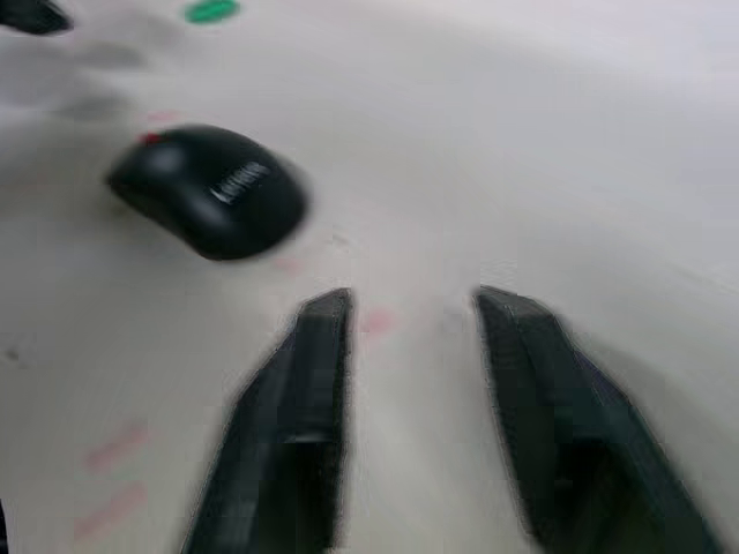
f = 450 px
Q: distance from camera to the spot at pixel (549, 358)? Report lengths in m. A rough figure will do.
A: Around 0.07 m
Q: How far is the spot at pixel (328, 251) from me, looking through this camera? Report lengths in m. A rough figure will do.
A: Around 0.19 m
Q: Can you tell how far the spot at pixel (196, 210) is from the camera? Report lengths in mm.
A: Around 188 mm
